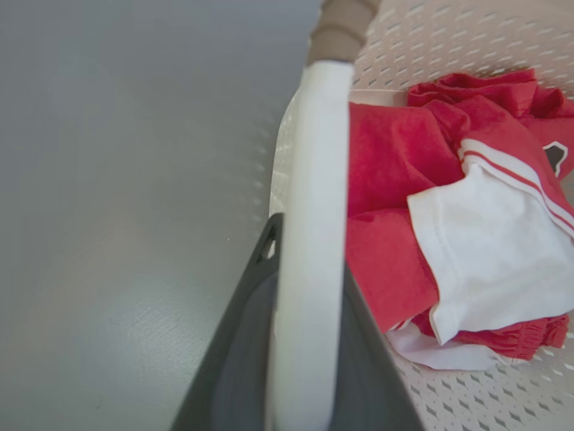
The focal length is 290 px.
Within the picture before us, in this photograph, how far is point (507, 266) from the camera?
0.16 meters

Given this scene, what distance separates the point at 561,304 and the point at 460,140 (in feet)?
0.38

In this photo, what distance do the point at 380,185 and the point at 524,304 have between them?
110 millimetres

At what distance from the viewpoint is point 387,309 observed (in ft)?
0.49

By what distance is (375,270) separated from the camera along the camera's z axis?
0.14 metres

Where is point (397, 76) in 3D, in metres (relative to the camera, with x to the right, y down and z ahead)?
(0.065, -0.081, 0.168)

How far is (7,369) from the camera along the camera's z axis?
174mm

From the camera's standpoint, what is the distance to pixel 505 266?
0.511 ft

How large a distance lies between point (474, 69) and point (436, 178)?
73 millimetres

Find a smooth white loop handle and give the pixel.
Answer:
(317, 149)

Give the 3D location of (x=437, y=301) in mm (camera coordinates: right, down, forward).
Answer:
(82, 46, 158)

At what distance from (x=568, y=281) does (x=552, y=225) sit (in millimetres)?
37

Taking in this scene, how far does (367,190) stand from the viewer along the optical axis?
0.498 feet

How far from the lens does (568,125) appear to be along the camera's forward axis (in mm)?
165

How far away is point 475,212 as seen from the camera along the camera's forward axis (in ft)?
0.47
